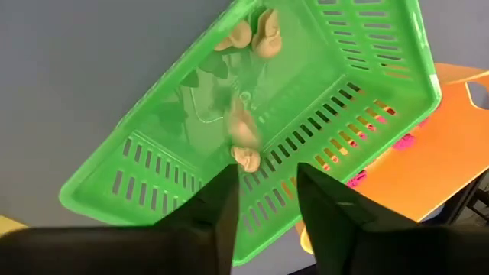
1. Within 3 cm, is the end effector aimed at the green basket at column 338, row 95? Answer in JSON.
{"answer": false}
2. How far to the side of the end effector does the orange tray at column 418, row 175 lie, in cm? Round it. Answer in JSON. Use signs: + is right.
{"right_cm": 14}
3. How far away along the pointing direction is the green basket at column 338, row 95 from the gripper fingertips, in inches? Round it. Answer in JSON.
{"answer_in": 3}
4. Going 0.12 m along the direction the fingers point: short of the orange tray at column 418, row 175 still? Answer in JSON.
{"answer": false}
